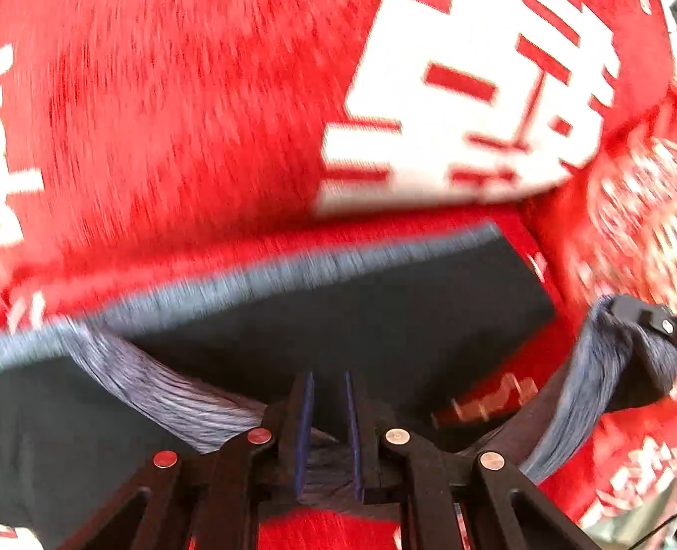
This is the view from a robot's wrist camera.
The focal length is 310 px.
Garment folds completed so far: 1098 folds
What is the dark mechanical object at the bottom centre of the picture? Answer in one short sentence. It is a gripper with two fingers.
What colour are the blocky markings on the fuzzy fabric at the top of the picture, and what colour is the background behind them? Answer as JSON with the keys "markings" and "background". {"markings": "white", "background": "red"}
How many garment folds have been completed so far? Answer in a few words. 1098 folds
How far back from the lens is the pants at (350,311)? Report lengths in cm. 22.3 centimetres
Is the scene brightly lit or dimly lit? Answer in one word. Brightly
So how far away from us is the spot at pixel (121,319) in this picture? Report lengths in cm. 18.8 centimetres
